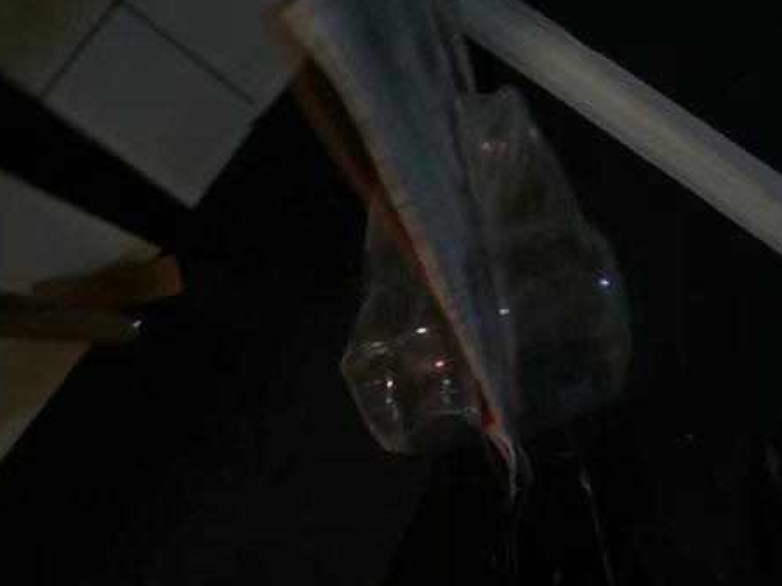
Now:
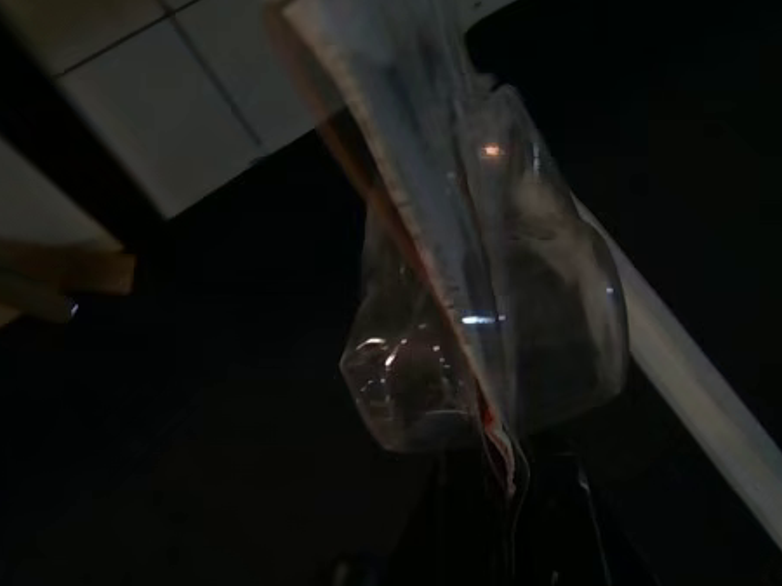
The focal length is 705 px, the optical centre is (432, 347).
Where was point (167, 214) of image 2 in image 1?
[190, 203]
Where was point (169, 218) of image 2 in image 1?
[193, 206]
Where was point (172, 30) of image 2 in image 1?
[131, 17]
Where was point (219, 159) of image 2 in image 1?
[220, 131]
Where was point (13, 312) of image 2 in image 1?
[83, 344]
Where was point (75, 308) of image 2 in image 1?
[138, 323]
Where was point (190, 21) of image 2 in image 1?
[141, 2]
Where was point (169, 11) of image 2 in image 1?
out of view
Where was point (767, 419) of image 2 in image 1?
out of view
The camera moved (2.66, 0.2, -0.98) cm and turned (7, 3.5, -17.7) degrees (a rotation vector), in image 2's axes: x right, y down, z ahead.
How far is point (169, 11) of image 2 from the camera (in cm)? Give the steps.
Match in image 1: out of view, so can't triangulate
Depth ≈ 70.6 cm
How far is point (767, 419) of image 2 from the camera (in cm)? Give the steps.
Match in image 1: out of view, so can't triangulate
Depth ≈ 70.5 cm
